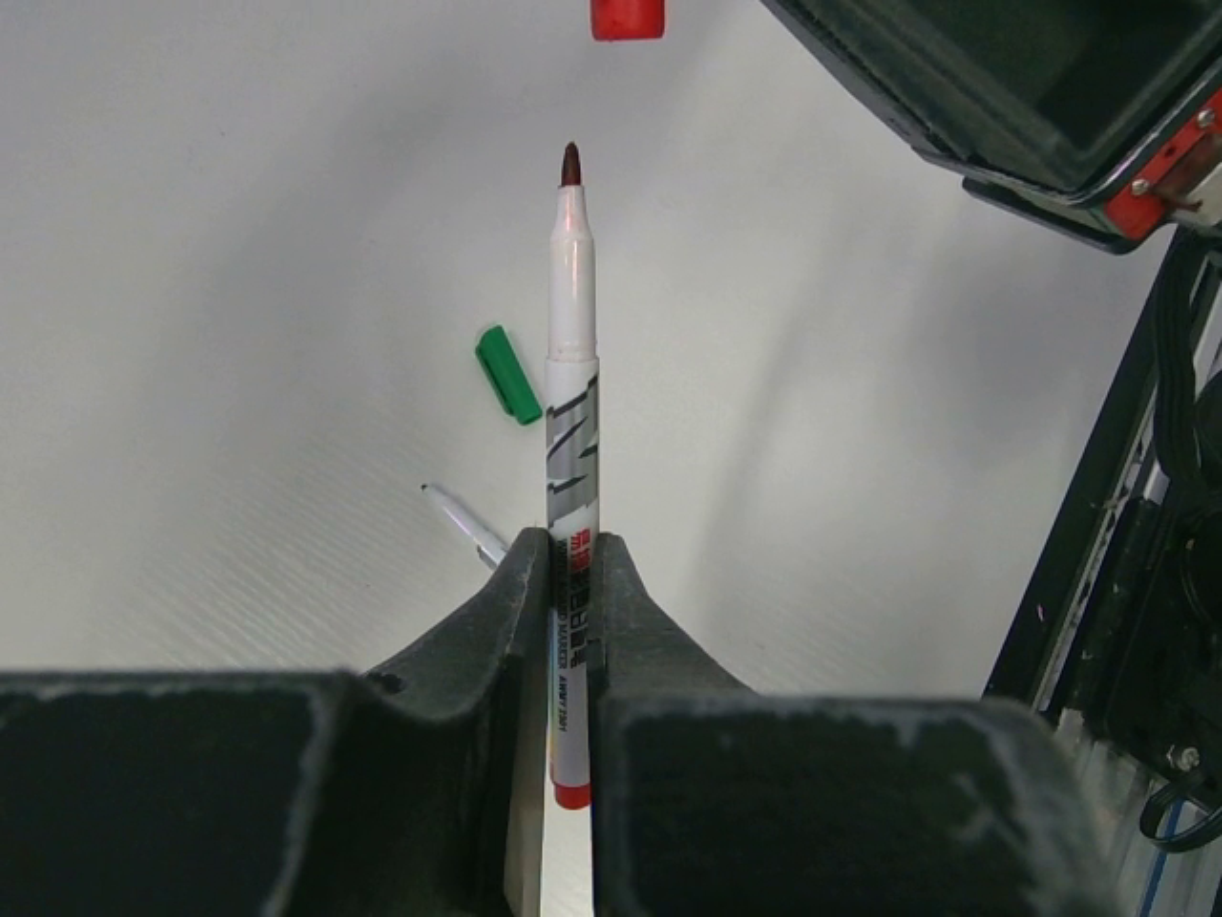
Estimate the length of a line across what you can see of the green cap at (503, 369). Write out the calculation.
Actual span ≈ 4.1 cm
Endpoints: (485, 333), (530, 422)
Span in pixels = √((530 − 485)² + (422 − 333)²) = 100 px
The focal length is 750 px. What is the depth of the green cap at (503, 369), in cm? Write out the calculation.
Distance = focal length × actual span / span in pixels = 750 × 4.1 / 100 = 30.7 cm
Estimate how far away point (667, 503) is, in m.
0.310
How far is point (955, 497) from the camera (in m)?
0.336
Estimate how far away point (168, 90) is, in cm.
31.7
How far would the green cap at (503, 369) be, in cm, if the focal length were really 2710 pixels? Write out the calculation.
Distance = focal length × actual span / span in pixels = 2710 × 4.1 / 100 = 111.1 cm
